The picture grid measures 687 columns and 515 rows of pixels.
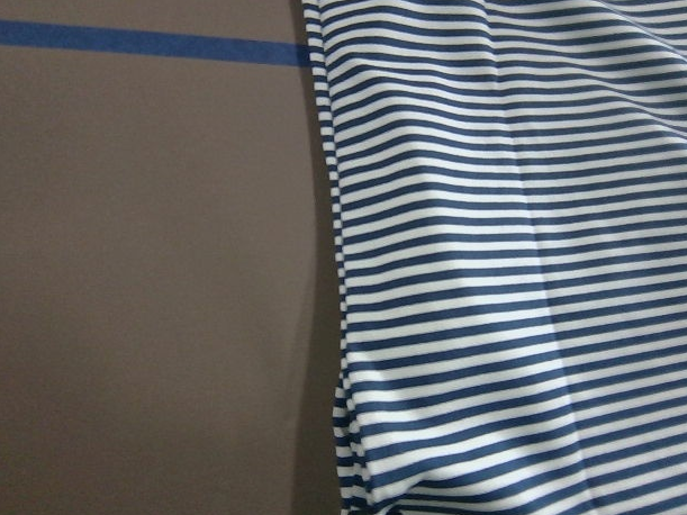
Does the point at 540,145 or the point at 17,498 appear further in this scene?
the point at 540,145

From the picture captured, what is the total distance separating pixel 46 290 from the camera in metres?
0.173

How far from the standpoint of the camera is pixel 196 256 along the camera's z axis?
0.185 meters

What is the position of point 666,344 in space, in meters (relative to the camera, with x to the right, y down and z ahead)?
(0.131, 0.035, 0.213)

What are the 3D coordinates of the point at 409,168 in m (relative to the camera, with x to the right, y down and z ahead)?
(0.025, -0.034, 0.202)

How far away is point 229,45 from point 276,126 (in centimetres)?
3.9

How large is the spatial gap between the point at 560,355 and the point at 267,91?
0.153 m

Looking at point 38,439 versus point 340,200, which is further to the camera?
point 340,200

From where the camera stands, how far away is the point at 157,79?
200 millimetres

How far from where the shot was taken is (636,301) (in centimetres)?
21.6

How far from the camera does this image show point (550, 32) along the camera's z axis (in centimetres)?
24.3

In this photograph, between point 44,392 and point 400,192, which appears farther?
point 400,192

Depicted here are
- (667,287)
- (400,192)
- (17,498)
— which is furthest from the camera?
(667,287)

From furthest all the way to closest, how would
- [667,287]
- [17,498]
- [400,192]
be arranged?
[667,287] → [400,192] → [17,498]

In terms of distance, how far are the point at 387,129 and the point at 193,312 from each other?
0.101 meters

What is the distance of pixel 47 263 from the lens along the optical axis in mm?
175

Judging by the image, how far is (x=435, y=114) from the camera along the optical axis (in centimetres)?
21.5

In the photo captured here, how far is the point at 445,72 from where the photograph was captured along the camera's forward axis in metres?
0.225

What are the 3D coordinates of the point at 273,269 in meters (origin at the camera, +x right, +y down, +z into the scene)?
(-0.025, 0.004, 0.188)

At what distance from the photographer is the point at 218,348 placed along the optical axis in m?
0.178

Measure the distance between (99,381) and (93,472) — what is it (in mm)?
28

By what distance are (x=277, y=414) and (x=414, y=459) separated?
4.8 cm

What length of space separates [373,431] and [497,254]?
0.086 metres
